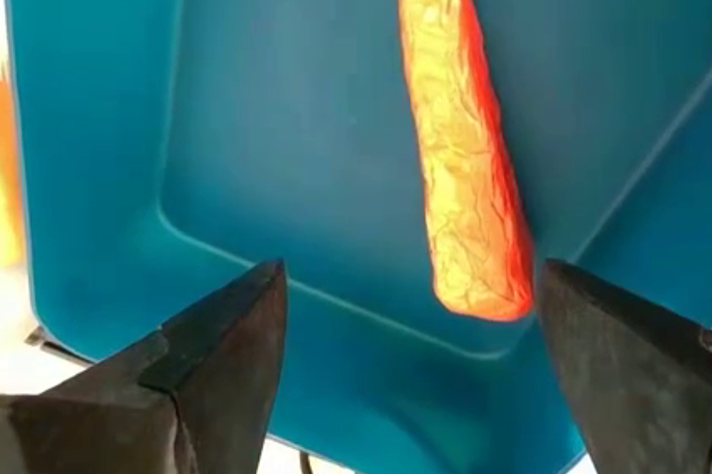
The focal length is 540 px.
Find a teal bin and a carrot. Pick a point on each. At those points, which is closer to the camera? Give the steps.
Teal bin: pixel (242, 87), depth ≈ 20.3 cm
Carrot: pixel (458, 138), depth ≈ 16.2 cm
Compare the depths: 16.2 < 20.3
Closer to the camera: carrot
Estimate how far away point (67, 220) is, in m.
0.184
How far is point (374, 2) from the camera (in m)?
0.174
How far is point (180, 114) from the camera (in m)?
0.216
